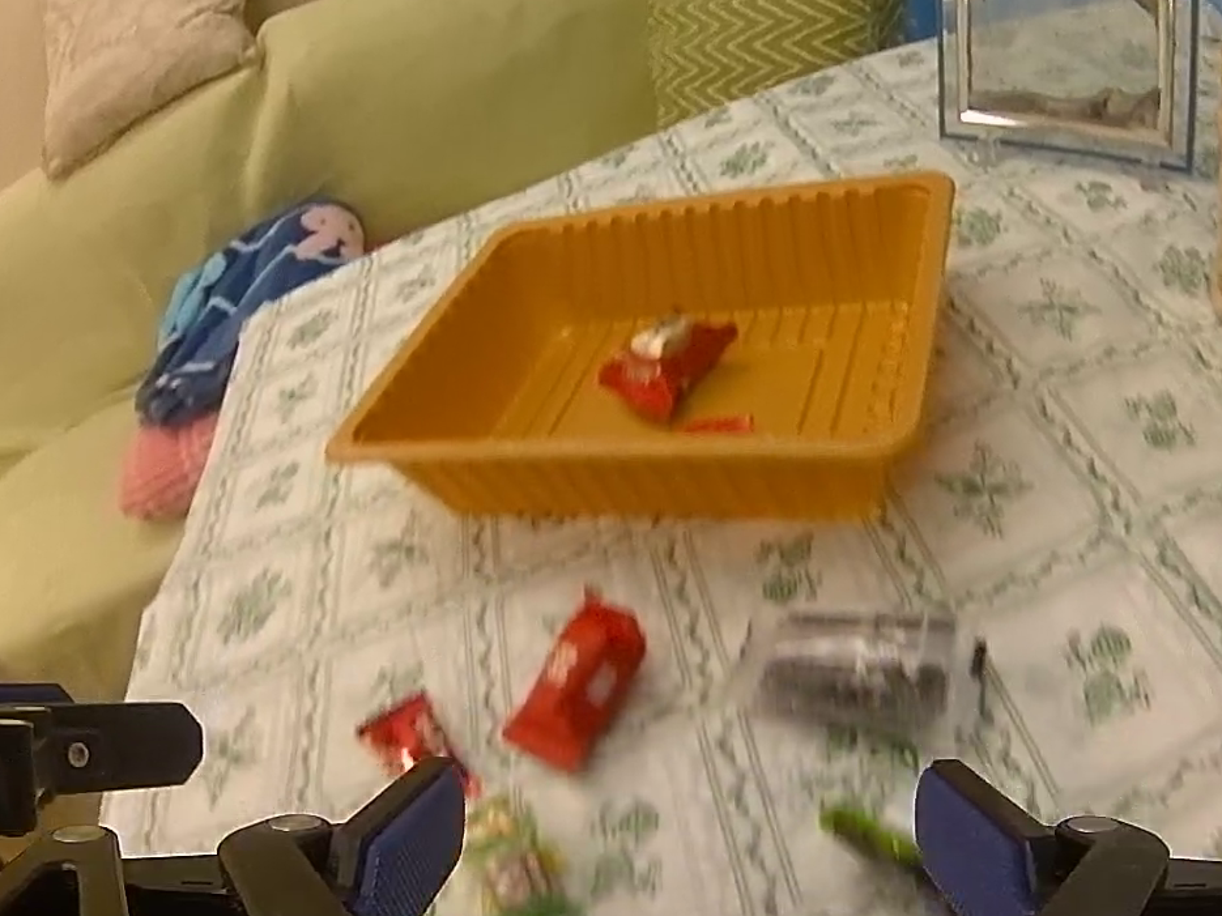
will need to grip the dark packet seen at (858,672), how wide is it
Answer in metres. 0.043 metres
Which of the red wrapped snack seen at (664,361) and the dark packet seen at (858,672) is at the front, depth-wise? the dark packet
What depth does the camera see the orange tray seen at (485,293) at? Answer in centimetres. 53.0 centimetres
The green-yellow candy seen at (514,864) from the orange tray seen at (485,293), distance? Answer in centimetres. 33.9 centimetres
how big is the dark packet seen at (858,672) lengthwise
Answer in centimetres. 8.5 centimetres
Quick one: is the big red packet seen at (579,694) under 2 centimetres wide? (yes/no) no
